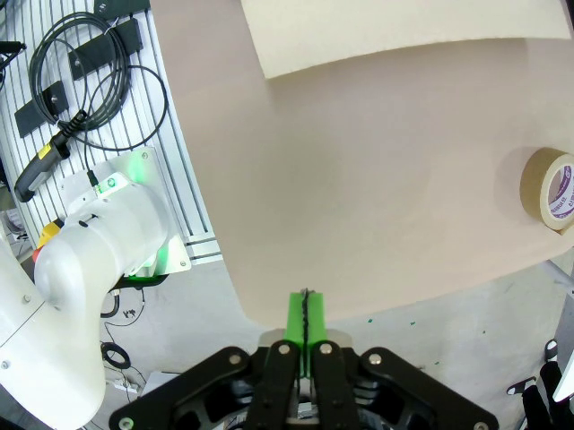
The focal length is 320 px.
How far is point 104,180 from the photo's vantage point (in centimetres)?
51.1

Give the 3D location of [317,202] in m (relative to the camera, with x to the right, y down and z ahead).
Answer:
(0.038, -0.026, 0.389)

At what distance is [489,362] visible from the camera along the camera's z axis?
5.522ft

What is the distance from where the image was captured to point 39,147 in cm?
50.6

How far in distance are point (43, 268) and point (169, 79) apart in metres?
0.277

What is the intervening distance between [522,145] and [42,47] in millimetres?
818

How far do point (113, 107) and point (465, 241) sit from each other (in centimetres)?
60.2

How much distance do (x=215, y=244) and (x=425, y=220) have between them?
367 millimetres

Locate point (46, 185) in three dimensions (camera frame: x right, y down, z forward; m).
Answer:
(-0.509, -0.081, 0.538)

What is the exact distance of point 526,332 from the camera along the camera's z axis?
1.591 meters

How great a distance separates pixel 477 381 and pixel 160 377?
213.9 centimetres

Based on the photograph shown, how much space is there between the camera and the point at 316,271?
42.4 centimetres

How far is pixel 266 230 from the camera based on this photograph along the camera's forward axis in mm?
404

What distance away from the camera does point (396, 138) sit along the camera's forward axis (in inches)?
14.04

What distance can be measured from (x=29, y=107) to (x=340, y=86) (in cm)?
60.0

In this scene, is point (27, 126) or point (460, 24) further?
point (27, 126)

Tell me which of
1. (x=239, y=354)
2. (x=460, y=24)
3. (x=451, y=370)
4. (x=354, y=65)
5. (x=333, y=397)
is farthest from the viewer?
(x=451, y=370)

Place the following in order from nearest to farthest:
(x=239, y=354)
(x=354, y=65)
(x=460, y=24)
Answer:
(x=239, y=354) → (x=460, y=24) → (x=354, y=65)

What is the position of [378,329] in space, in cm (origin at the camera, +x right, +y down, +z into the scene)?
(47.4, 54.8, 156.1)

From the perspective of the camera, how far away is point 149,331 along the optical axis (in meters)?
1.645

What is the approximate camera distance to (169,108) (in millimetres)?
490

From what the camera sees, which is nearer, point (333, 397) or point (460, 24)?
point (333, 397)

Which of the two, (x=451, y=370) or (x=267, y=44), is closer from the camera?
(x=267, y=44)
